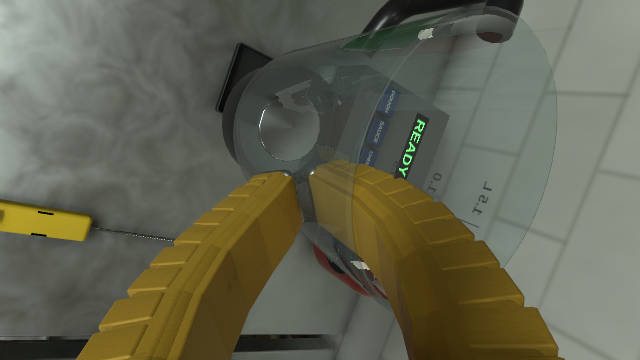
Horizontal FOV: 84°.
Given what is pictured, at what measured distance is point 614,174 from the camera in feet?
1.410

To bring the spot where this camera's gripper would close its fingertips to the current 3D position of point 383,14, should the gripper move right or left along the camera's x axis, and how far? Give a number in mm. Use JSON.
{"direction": "right", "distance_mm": 52}

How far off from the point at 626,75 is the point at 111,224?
2.203 feet

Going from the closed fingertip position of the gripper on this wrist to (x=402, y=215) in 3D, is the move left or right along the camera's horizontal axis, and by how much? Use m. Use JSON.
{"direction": "right", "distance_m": 0.031}

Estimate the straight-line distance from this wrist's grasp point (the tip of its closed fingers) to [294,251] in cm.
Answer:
44.8

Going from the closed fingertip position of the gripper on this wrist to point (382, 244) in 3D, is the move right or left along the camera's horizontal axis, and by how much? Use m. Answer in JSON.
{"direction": "right", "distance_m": 0.025}

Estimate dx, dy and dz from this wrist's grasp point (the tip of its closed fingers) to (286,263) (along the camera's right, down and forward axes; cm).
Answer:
(-5.0, 13.4, 42.9)

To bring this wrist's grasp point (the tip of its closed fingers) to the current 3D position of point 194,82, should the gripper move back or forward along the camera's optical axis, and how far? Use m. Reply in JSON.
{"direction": "forward", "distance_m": 0.283}

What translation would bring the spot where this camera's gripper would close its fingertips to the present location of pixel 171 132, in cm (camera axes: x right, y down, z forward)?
(-18.3, -6.7, 28.3)

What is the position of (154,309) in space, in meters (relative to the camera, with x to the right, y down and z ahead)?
(-0.040, 0.031, 0.086)

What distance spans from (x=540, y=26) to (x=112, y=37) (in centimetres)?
59.9

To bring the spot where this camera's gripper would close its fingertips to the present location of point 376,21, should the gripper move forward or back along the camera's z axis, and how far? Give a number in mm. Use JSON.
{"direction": "forward", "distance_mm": 85}

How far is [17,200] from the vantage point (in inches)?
15.20

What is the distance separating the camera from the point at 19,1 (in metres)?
0.349

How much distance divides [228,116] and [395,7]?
14.9 centimetres

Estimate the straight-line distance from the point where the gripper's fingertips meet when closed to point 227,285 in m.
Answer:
0.070

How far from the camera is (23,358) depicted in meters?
0.431

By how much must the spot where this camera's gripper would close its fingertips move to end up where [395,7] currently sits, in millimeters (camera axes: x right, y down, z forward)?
(59, -126, 77)

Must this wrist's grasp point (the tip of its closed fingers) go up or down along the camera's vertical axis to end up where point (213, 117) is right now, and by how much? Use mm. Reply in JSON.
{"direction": "up", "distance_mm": 91}

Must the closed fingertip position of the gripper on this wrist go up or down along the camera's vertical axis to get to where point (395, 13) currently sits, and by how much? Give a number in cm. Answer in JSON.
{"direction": "up", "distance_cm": 12.3}
